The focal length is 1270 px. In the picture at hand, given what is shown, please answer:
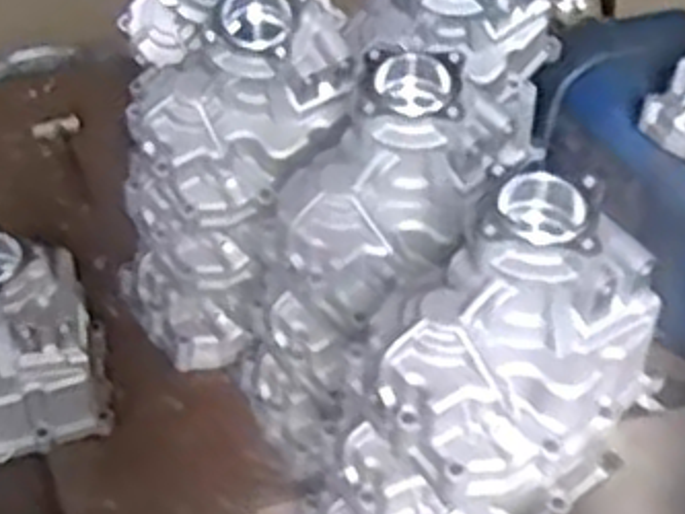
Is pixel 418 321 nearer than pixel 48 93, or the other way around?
pixel 418 321

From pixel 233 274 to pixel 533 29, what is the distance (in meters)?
0.434

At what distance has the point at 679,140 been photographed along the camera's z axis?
1500 millimetres

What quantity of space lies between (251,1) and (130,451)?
55.2cm

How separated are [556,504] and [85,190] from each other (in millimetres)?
858

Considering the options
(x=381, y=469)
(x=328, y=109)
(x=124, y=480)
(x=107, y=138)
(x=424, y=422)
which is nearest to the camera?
(x=424, y=422)

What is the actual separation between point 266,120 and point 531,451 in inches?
17.25

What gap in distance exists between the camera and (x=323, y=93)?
128.8 centimetres

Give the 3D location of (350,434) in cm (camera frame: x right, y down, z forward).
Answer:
(0.4, 15.9, 116.9)

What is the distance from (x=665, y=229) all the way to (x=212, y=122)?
0.559 metres

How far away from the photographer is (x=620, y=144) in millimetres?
1583

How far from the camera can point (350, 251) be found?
119.3cm

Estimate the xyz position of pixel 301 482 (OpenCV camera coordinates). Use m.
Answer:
(-0.047, 0.238, 1.378)

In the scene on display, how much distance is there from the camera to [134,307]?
1.518 meters

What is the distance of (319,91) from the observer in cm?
128.9

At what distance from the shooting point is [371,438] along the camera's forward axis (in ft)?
3.803

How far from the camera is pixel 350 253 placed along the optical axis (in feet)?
3.912

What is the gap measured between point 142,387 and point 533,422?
54.5 cm

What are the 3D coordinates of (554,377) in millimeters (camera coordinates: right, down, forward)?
(166, 95, 1075)

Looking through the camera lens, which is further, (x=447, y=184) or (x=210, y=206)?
(x=210, y=206)

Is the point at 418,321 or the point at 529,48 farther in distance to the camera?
the point at 529,48

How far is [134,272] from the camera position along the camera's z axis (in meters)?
1.498

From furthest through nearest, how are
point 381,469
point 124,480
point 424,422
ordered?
point 124,480
point 381,469
point 424,422
